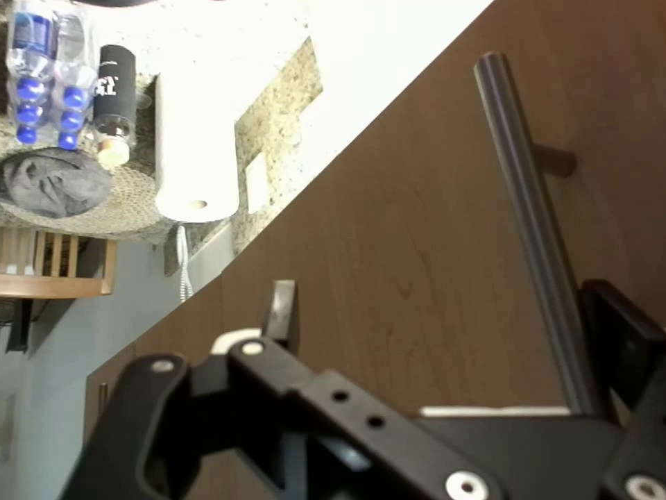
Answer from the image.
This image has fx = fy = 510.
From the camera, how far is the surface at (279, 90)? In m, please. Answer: That's 1.080 m.
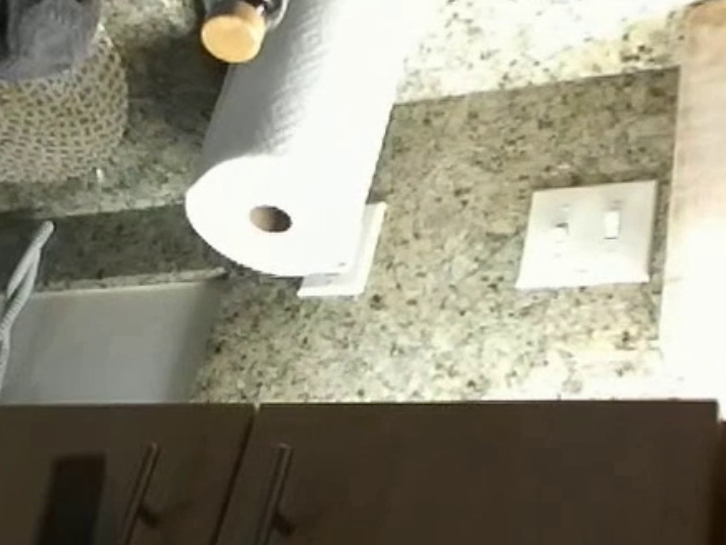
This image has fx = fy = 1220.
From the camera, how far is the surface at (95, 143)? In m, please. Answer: That's 1.325 m.
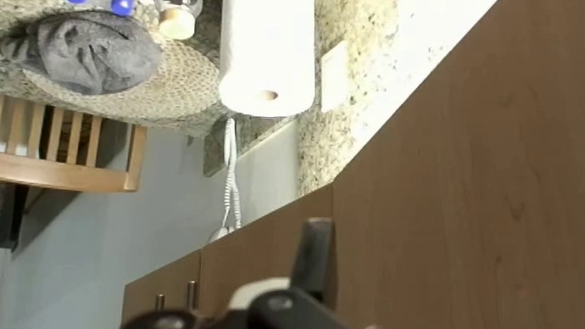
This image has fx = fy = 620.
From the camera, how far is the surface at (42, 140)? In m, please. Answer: That's 1.731 m.
